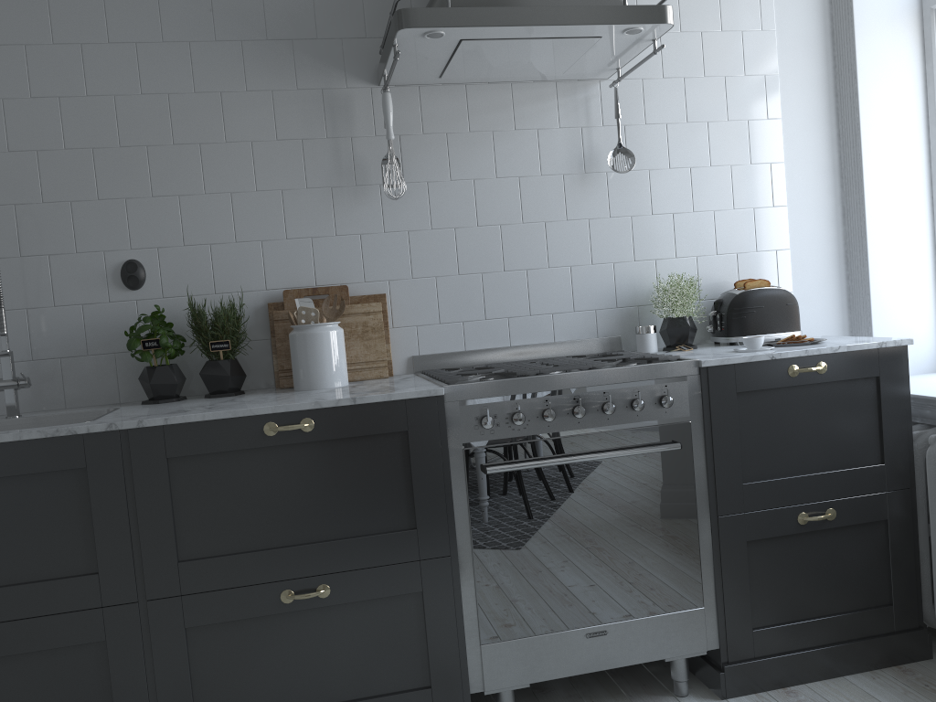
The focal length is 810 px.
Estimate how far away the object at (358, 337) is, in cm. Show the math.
Endpoints: (271, 346), (389, 335)
Actual size ≈ 39.9 cm
Size in pixels = √((389 − 271)² + (346 − 335)²) = 119 px
Distance = focal length × actual size ÷ size in pixels = 810 × 39.9 ÷ 119 = 271.6 cm
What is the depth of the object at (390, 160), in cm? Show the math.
Endpoints: (382, 91), (400, 197)
Actual size ≈ 35.9 cm
Size in pixels = √((400 − 382)² + (197 − 91)²) = 108 px
Distance = focal length × actual size ÷ size in pixels = 810 × 35.9 ÷ 108 = 269.2 cm
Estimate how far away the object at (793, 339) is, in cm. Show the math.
Endpoints: (777, 341), (815, 339)
Actual size ≈ 12.6 cm
Size in pixels = √((815 − 777)² + (341 − 339)²) = 38 px
Distance = focal length × actual size ÷ size in pixels = 810 × 12.6 ÷ 38 = 268.6 cm
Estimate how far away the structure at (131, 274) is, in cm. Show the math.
Endpoints: (133, 258), (133, 290)
Actual size ≈ 10.4 cm
Size in pixels = 290 − 258 = 32 px
Distance = focal length × actual size ÷ size in pixels = 810 × 10.4 ÷ 32 = 263.2 cm
